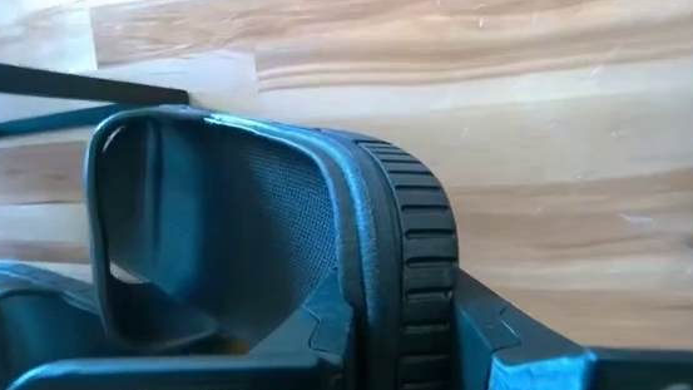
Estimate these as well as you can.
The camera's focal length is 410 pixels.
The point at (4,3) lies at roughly 29.4cm from the camera.
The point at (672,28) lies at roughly 16.3cm from the camera.
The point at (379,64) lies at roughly 20.6cm from the camera.
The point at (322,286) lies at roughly 8.3cm from the camera.
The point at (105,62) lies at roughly 26.7cm from the camera.
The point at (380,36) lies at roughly 20.5cm from the camera.
